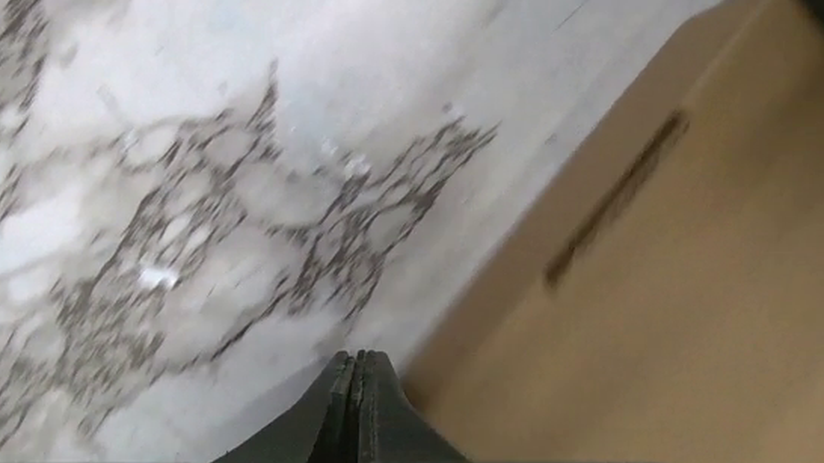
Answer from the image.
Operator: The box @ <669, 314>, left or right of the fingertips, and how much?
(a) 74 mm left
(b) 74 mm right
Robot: (b)
